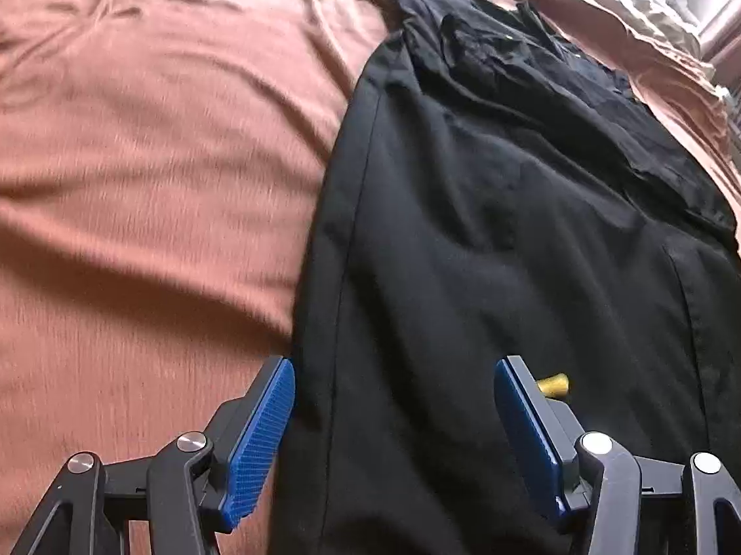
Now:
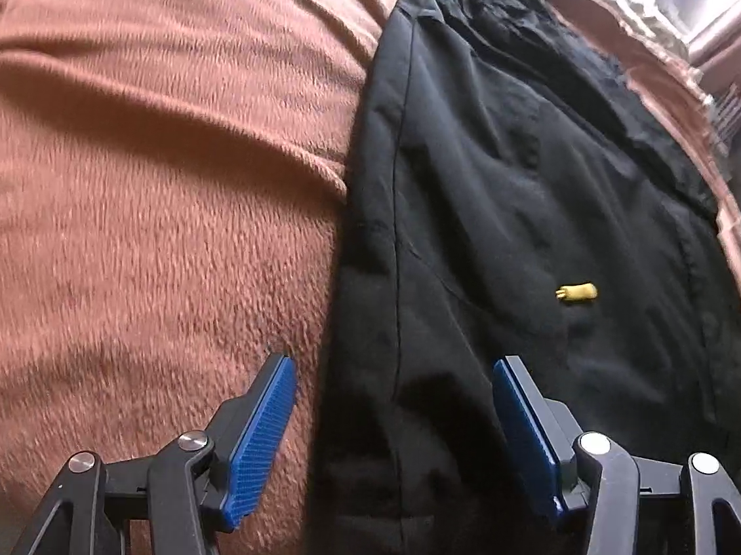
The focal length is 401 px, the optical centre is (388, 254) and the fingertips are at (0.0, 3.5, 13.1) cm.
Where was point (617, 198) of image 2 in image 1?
[609, 258]
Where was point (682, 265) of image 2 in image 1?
[683, 318]
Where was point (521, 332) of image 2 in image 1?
[469, 450]
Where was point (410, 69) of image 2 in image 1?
[367, 164]
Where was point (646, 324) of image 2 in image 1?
[627, 409]
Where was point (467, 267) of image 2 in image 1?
[411, 397]
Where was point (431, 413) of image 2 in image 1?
[362, 543]
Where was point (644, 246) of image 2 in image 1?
[638, 306]
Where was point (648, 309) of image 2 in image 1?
[631, 393]
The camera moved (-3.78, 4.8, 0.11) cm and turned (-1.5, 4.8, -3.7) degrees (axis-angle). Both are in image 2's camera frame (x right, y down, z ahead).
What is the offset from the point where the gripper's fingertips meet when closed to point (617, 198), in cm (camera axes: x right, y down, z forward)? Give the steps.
Match in image 1: (609, 258)
Lens distortion: too large to triangulate
Estimated depth ≈ 25.6 cm
Right of the camera ≈ 16.7 cm
Down from the camera ≈ -4.1 cm
From the fingertips = (right, down, depth) - fingertips = (16.7, -4.1, 25.6) - (0.0, 3.5, 13.1) = (16.7, -7.6, 12.5) cm
Between the fingers? no
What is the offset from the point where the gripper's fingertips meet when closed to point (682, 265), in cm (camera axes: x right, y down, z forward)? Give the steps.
Match in image 1: (683, 318)
Lens distortion: too large to triangulate
Estimated depth ≈ 25.5 cm
Right of the camera ≈ 23.2 cm
Down from the camera ≈ 0.8 cm
From the fingertips = (right, down, depth) - fingertips = (23.2, 0.8, 25.5) - (0.0, 3.5, 13.1) = (23.2, -2.7, 12.4) cm
Between the fingers? no
